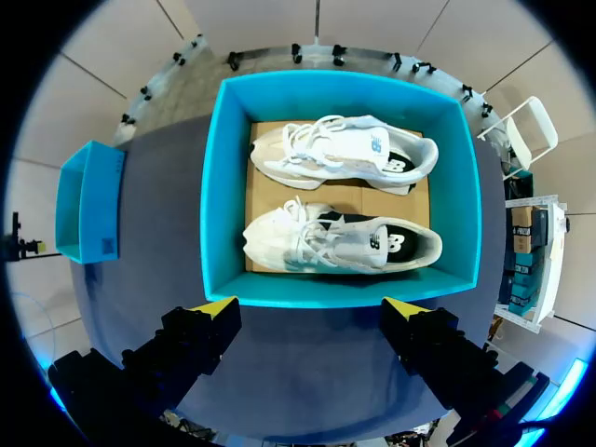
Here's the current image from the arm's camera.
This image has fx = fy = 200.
The distance from the surface at (247, 117) to the surface at (470, 277) is 45.8 centimeters.
The camera is separated from the surface at (337, 254) by 24.3 centimeters.
The nearer to the camera, of the surface at (407, 245) and the surface at (470, 277), is the surface at (470, 277).
